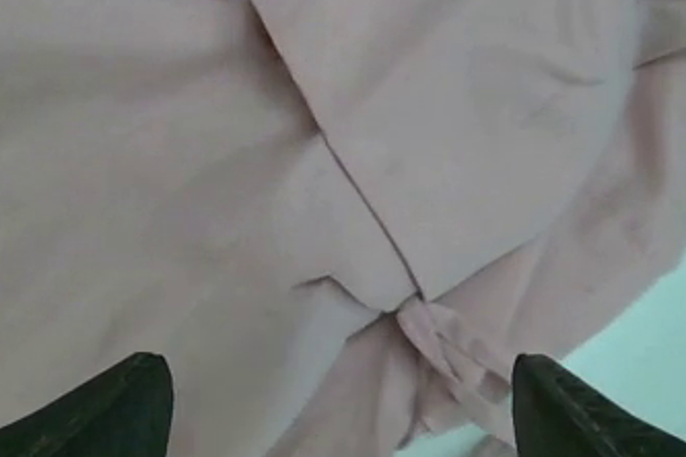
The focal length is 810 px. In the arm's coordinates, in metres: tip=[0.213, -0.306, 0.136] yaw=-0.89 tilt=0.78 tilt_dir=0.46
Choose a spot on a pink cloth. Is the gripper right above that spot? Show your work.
Pink cloth: at (19, 155)
Where the gripper would land: (286, 300)
Gap right in the image ≈ -0.070 m
Gap up in the image ≈ 0.041 m
Image right, in the arm's axes = (cos(yaw), sin(yaw)) = (cos(-0.89), sin(-0.89)) = (0.629, -0.777)
Image up, in the arm's axes = (-sin(yaw), cos(yaw)) = (0.777, 0.629)
Move = gap right × image right + gap up × image up = -0.070 × (0.629, -0.777) + 0.041 × (0.777, 0.629) = (-0.012, 0.080) m
Goal = tip + move = (0.213, -0.306) + (-0.012, 0.080) = (0.201, -0.226) m
Distance to move = √((-0.012)² + 0.080²) = 0.081 m
Lined up (within 0.02 m)? 0.081 ≥ 0.02, so no
